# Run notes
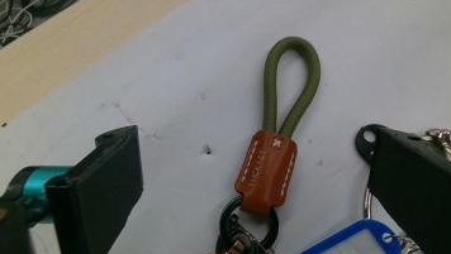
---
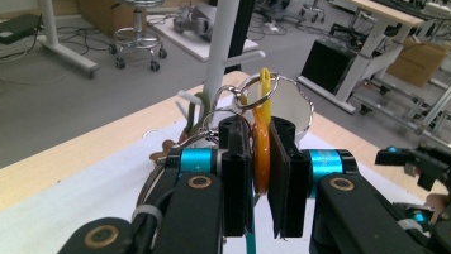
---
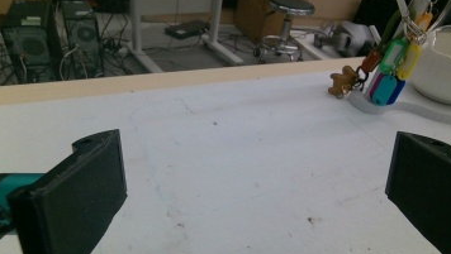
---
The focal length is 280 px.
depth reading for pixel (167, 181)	0.253 m.
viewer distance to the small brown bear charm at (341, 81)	0.426 m.
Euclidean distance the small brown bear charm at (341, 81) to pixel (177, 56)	1.620 m.
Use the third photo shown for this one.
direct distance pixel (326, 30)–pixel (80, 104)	2.614 m.
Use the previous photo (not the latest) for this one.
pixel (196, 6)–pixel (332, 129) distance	2.075 m.
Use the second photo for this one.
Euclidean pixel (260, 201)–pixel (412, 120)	2.019 m.
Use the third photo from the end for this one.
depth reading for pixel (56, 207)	0.060 m.
